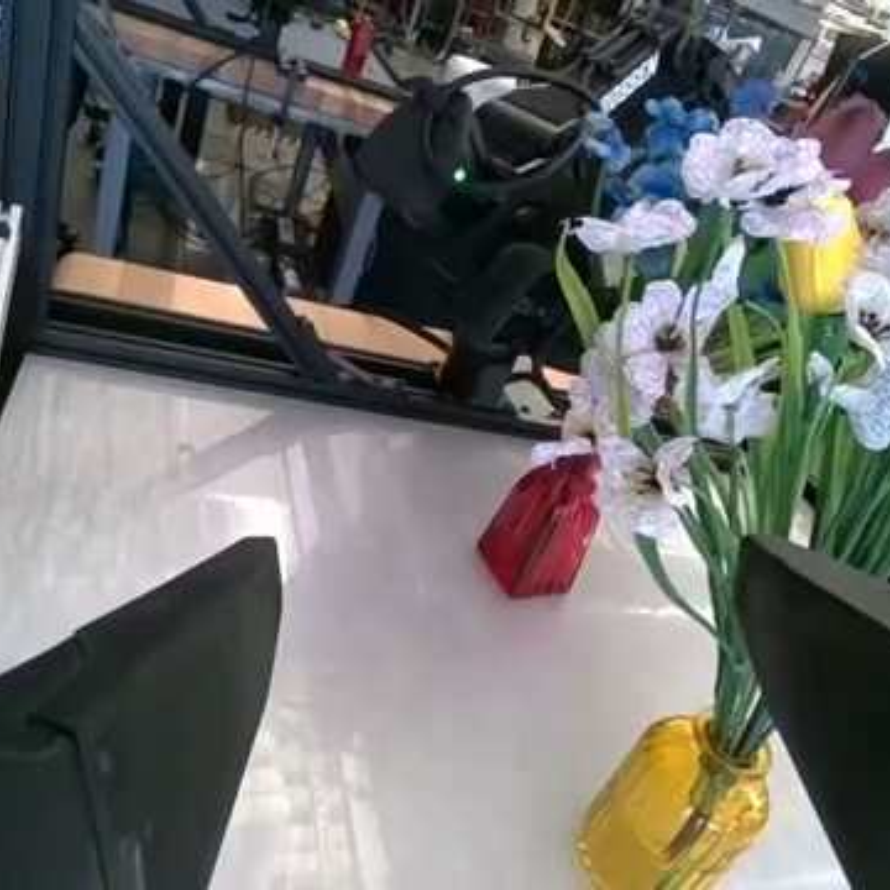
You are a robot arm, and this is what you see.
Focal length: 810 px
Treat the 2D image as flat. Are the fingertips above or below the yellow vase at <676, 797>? Above.
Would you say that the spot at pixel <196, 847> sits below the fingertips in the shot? Yes.
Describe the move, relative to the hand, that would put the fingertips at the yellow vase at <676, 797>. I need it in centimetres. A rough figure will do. 9 centimetres to the right, 21 centimetres down, 17 centimetres forward.
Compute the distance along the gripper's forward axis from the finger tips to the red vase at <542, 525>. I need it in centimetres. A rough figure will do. 37 centimetres.
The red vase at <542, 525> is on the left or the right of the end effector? Right.
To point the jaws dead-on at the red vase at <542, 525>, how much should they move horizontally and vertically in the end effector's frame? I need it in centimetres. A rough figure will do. 6 centimetres to the right, 18 centimetres down.
